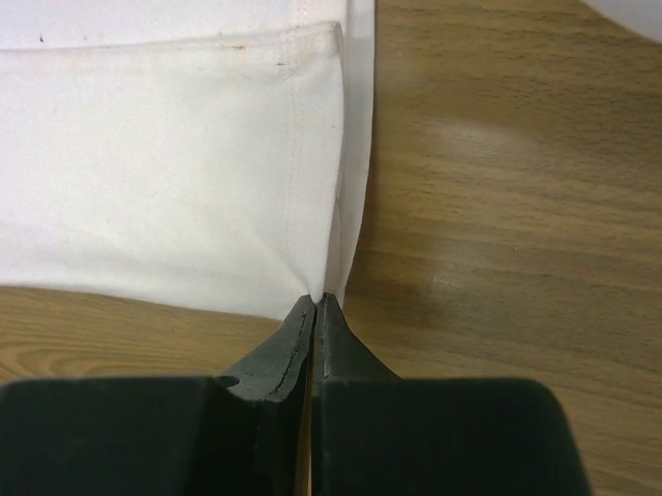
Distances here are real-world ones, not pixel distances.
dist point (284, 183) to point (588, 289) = 121 millimetres
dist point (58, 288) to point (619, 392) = 249 millimetres
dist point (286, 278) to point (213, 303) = 38 millimetres
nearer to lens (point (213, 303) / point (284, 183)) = point (284, 183)
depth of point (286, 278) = 165 millimetres
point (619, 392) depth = 161 millimetres
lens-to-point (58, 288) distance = 192 millimetres
